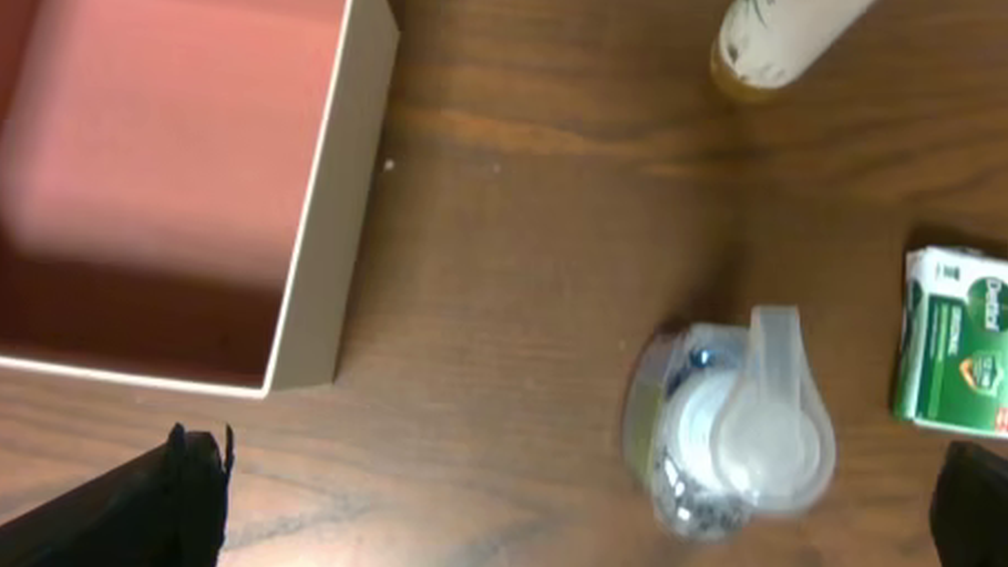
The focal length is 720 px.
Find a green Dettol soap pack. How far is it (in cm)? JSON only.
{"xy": [960, 359], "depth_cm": 34.4}
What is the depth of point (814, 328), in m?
0.372
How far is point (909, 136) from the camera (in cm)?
39.4
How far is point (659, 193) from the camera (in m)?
0.379
